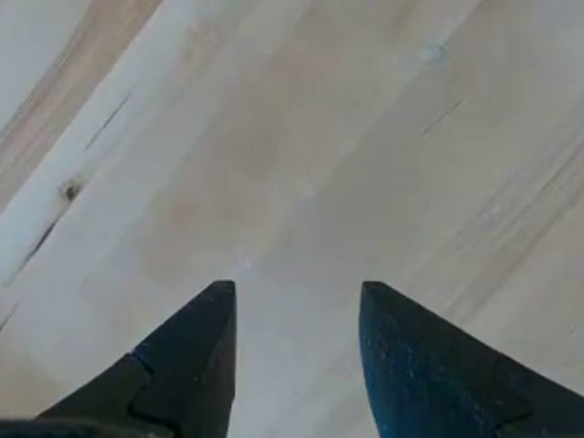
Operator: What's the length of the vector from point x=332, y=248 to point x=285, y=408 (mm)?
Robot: 63 mm.
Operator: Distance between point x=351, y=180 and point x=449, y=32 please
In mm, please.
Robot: 60 mm.
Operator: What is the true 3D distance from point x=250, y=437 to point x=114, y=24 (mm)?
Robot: 165 mm.
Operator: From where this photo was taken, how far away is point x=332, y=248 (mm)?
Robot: 210 mm.
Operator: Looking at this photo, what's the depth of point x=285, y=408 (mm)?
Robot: 218 mm.
